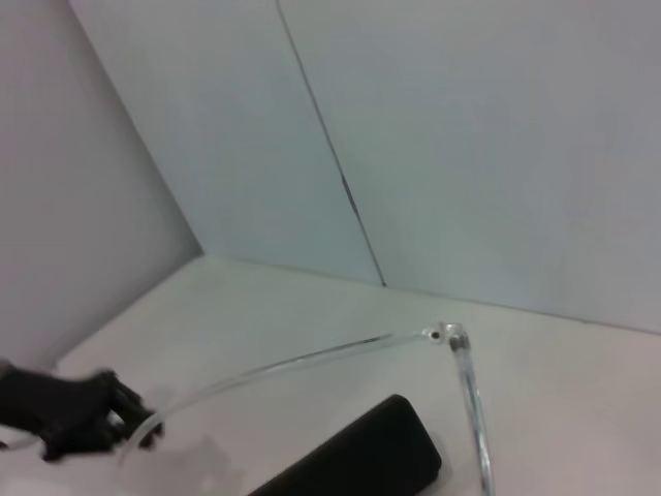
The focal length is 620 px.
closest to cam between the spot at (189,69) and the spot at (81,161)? the spot at (189,69)
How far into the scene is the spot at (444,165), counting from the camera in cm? 59.8 cm
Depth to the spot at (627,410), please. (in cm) 50.7 cm
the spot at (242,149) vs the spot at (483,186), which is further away the spot at (242,149)
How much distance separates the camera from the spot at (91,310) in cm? 95.5 cm
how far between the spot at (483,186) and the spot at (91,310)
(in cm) 64.9 cm
